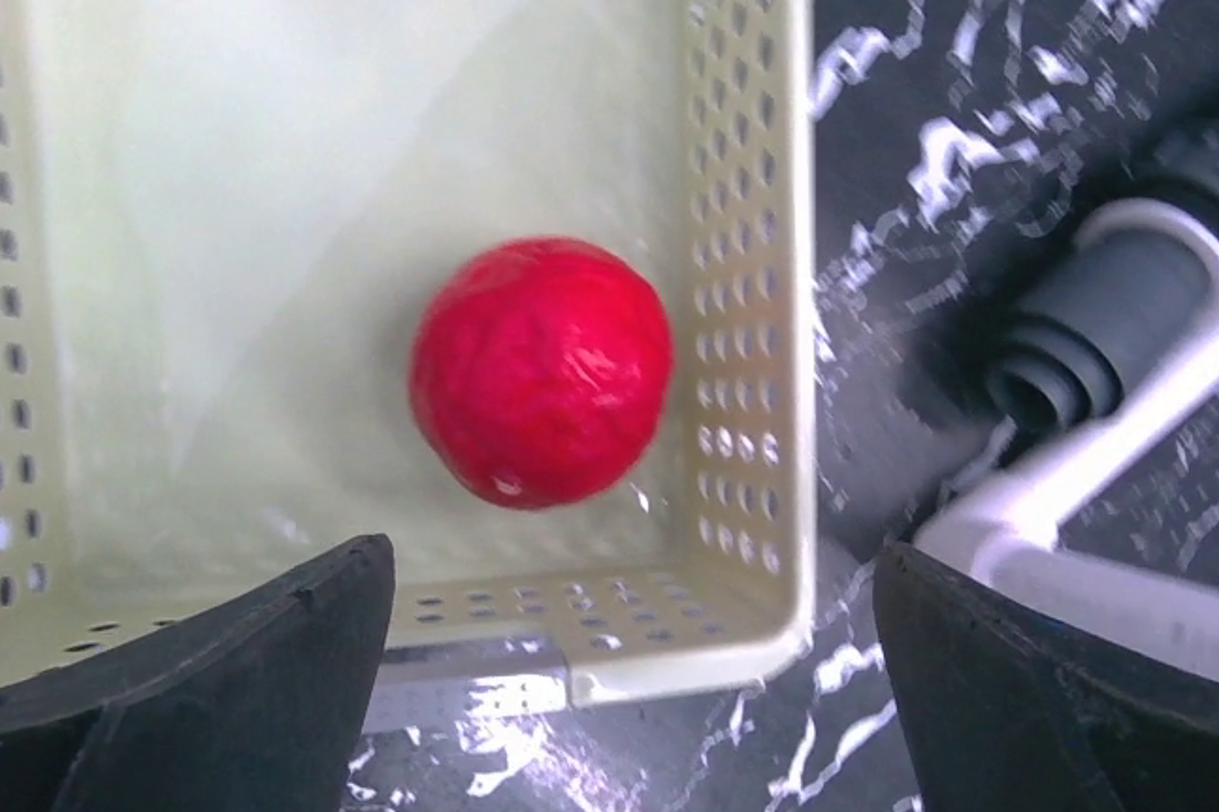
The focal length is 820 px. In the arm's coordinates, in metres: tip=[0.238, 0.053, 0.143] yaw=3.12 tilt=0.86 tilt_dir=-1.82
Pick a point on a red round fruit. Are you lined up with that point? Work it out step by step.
Red round fruit: pixel (543, 370)
Going straight down, the gripper lands at: (563, 513)
Error right in the image ≈ -0.008 m
Error up in the image ≈ 0.038 m
Image right, in the arm's axes = (cos(yaw), sin(yaw)) = (cos(3.12), sin(3.12)) = (-1.000, 0.022)
Image up, in the arm's axes = (-sin(yaw), cos(yaw)) = (-0.022, -1.000)
Move = error right * image right + error up * image up = -0.008 * (-1.000, 0.022) + 0.038 * (-0.022, -1.000) = (0.007, -0.038) m
New position = tip + move = (0.238, 0.053) + (0.007, -0.038) = (0.245, 0.015) m
Distance to move = sqrt(0.007^2 + (-0.038)^2) = 0.039 m
Lined up (within 0.02 m)? 0.039 >= 0.02, so no
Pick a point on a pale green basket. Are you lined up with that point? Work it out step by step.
Pale green basket: pixel (745, 283)
Going straight down, the gripper lands at: (563, 513)
Error right in the image ≈ 0.053 m
Error up in the image ≈ 0.065 m
Image right, in the arm's axes = (cos(yaw), sin(yaw)) = (cos(3.12), sin(3.12)) = (-1.000, 0.022)
Image up, in the arm's axes = (-sin(yaw), cos(yaw)) = (-0.022, -1.000)
Move = error right * image right + error up * image up = 0.053 * (-1.000, 0.022) + 0.065 * (-0.022, -1.000) = (-0.054, -0.064) m
New position = tip + move = (0.238, 0.053) + (-0.054, -0.064) = (0.184, -0.011) m
Distance to move = sqrt((-0.054)^2 + (-0.064)^2) = 0.084 m
Lined up (within 0.02 m)? 0.084 >= 0.02, so no
